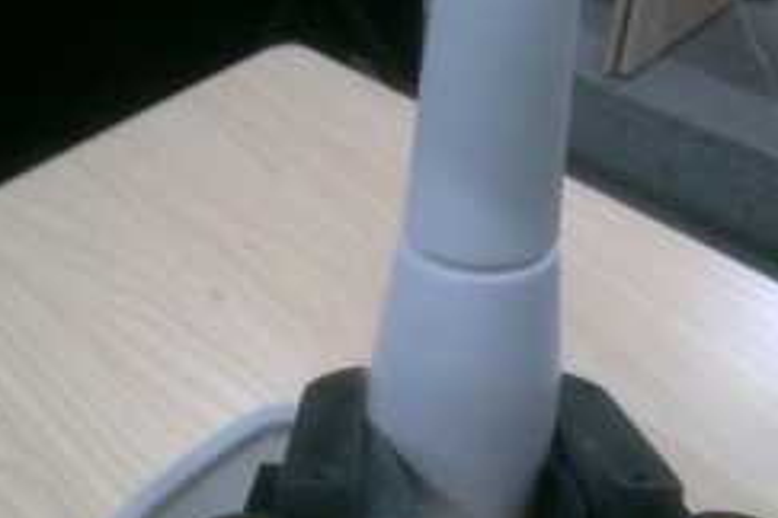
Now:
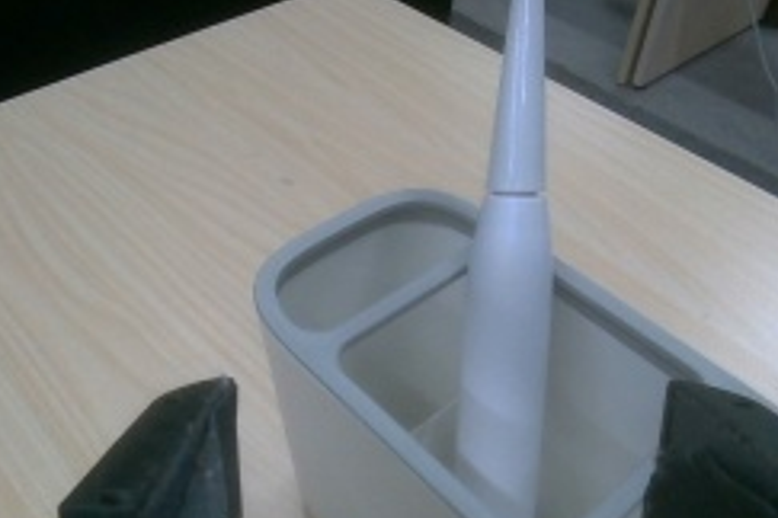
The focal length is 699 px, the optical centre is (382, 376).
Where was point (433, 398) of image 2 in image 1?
out of view
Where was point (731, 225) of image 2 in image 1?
[692, 304]
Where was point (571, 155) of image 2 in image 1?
hidden
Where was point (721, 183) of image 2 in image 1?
[681, 253]
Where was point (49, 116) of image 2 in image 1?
out of view
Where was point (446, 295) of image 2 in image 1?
out of view
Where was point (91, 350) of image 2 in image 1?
out of view
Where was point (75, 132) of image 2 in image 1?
out of view
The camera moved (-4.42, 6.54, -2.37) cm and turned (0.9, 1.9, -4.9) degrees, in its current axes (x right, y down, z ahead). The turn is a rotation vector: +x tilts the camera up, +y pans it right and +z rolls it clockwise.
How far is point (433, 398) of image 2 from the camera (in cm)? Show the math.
In image 1: out of view, so can't triangulate
Depth ≈ 22.5 cm
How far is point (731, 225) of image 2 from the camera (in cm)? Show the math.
In image 1: (692, 304)
Lens distortion: small
With the camera's turn undone = (692, 304) rotated by (-0.9, -1.9, 4.9) degrees = (669, 341)
Disparity in y = 341 - 225 = 116 px
Pixels from centre = 341 - 376 = -35 px
Depth = (focal length × move down - pixels from centre × move ahead) / disparity = (699 × 6.54 - (-35) × (-2.37)) / 116 = (4571.46 - 82.95) / 116 = 4488.51 / 116 = 38.7 cm
